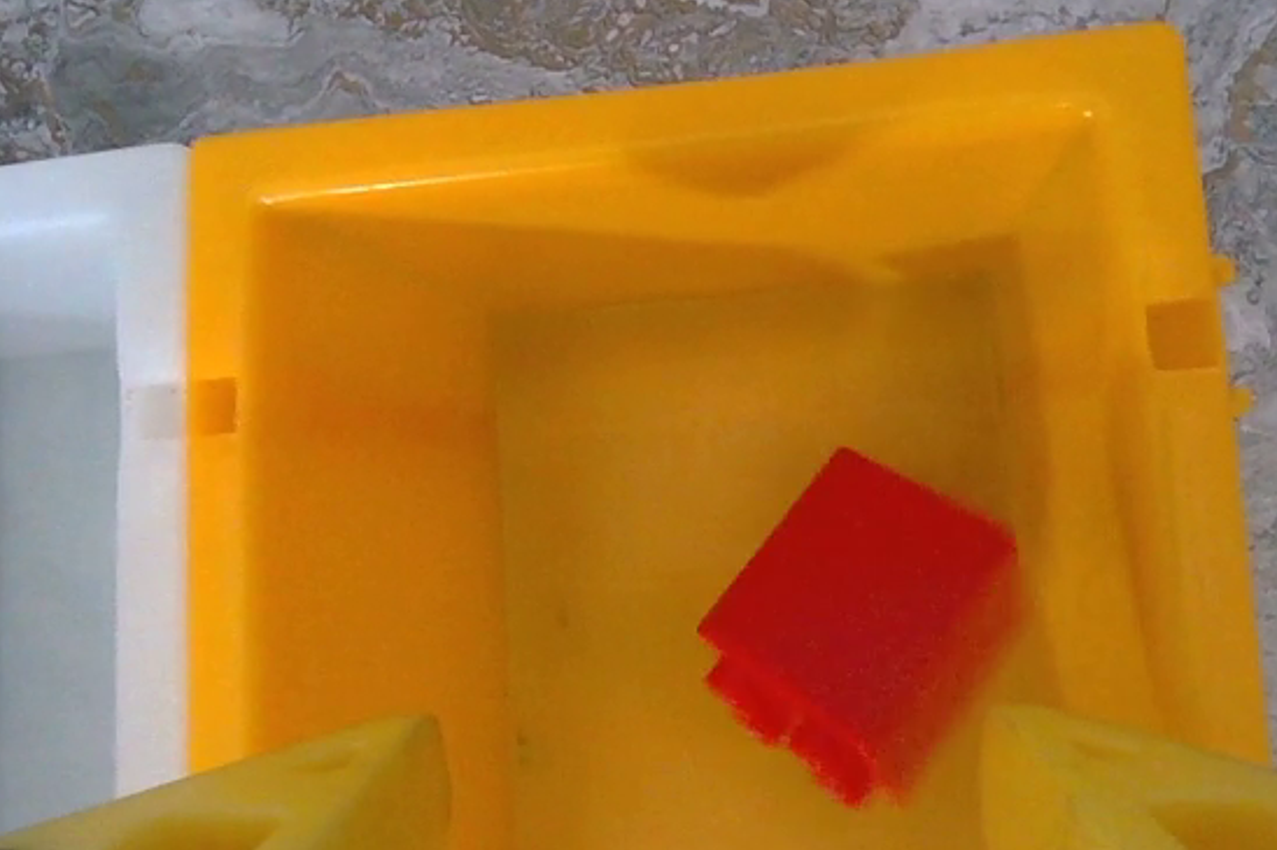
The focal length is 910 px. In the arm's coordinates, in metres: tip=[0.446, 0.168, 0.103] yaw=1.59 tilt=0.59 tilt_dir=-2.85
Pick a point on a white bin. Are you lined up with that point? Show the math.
White bin: at (71, 245)
Where the gripper would land: (764, 679)
Offset right in the image ≈ -0.087 m
Offset up in the image ≈ 0.062 m
Image right, in the arm's axes = (cos(yaw), sin(yaw)) = (cos(1.59), sin(1.59)) = (-0.019, 1.000)
Image up, in the arm's axes = (-sin(yaw), cos(yaw)) = (-1.000, -0.019)
Move = offset right · image right + offset up · image up = -0.087 · (-0.019, 1.000) + 0.062 · (-1.000, -0.019) = (-0.060, -0.088) m
Target = tip + move = (0.446, 0.168) + (-0.060, -0.088) = (0.386, 0.080) m
Length of the move = √((-0.060)² + (-0.088)²) = 0.107 m
Lined up (within 0.02 m)? 0.107 ≥ 0.02, so no
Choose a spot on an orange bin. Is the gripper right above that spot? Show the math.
Orange bin: at (530, 355)
Where the gripper would land: (764, 679)
Offset right in the image ≈ -0.049 m
Offset up in the image ≈ 0.058 m
Image right, in the arm's axes = (cos(yaw), sin(yaw)) = (cos(1.59), sin(1.59)) = (-0.019, 1.000)
Image up, in the arm's axes = (-sin(yaw), cos(yaw)) = (-1.000, -0.019)
Move = offset right · image right + offset up · image up = -0.049 · (-0.019, 1.000) + 0.058 · (-1.000, -0.019) = (-0.057, -0.050) m
Target = tip + move = (0.446, 0.168) + (-0.057, -0.050) = (0.389, 0.118) m
Length of the move = √((-0.057)² + (-0.050)²) = 0.076 m
Lined up (within 0.02 m)? 0.076 ≥ 0.02, so no
